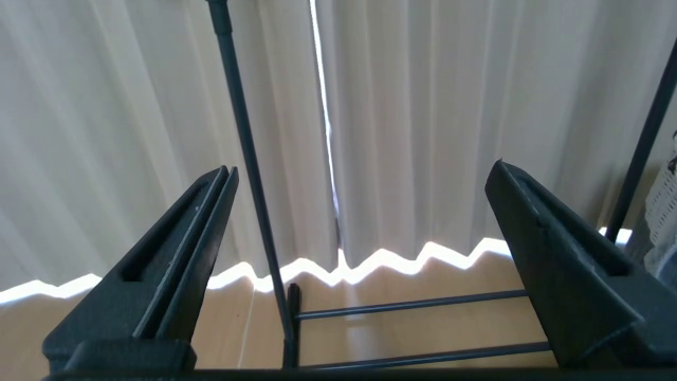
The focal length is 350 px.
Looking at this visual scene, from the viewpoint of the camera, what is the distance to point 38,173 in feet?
3.035

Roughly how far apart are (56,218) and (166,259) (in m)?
1.142

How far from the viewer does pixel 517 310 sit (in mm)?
899

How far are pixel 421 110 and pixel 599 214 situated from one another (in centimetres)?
64.6

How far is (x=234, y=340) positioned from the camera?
3.036 feet

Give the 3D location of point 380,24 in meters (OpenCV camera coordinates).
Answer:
(0.106, -0.358, 0.754)

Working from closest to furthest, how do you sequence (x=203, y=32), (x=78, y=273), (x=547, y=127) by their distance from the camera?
1. (x=203, y=32)
2. (x=547, y=127)
3. (x=78, y=273)

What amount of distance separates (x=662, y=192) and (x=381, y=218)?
61.6 centimetres

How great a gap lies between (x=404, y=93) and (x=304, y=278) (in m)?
0.623

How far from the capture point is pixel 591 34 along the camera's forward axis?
746mm

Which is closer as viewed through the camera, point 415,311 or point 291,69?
point 291,69

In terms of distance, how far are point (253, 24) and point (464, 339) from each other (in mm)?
890

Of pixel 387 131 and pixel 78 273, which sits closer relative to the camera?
pixel 387 131

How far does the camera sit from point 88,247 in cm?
106.4

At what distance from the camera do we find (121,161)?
3.007 ft

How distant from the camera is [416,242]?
1.046m

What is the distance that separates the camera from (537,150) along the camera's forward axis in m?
0.899

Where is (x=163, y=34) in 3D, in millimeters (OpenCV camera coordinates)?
(-364, -336, 753)

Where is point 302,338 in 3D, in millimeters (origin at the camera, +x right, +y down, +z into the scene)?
(-77, 389, 905)

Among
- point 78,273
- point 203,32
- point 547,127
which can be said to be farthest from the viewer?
point 78,273

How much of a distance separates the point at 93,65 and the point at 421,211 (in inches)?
35.36

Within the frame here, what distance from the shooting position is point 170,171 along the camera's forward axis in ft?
3.077
